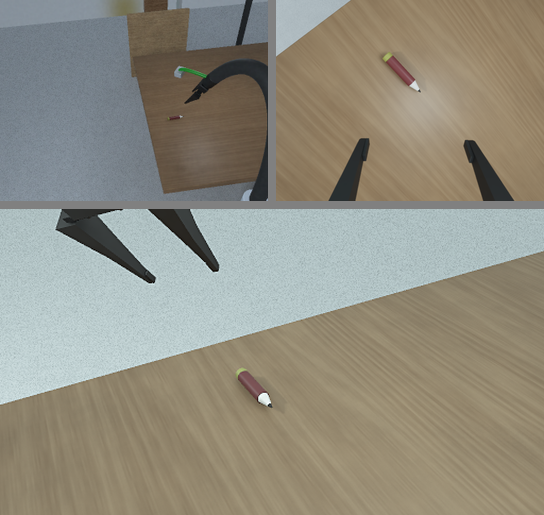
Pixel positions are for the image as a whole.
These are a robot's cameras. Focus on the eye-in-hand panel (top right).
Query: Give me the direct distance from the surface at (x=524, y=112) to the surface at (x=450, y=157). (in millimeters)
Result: 192
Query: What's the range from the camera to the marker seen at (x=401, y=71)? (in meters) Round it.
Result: 0.32
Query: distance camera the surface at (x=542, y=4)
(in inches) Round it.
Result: 17
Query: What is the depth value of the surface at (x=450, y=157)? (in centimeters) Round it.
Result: 37
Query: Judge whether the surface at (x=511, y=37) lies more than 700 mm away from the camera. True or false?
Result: false
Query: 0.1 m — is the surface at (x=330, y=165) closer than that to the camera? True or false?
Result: false
